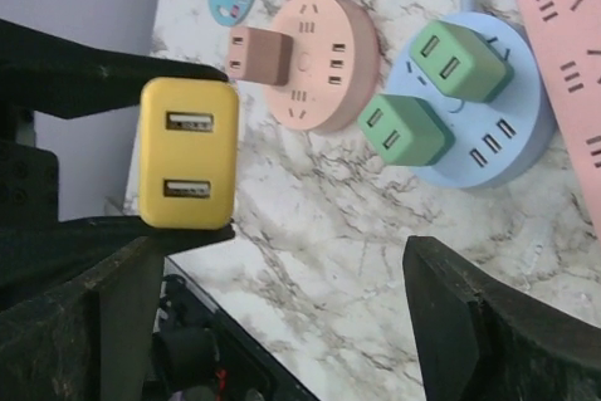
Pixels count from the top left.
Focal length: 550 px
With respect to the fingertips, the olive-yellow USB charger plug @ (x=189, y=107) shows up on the left side of the frame.
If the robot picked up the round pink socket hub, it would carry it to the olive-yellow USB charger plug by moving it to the left in the frame.
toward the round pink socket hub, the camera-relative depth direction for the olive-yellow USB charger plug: farther
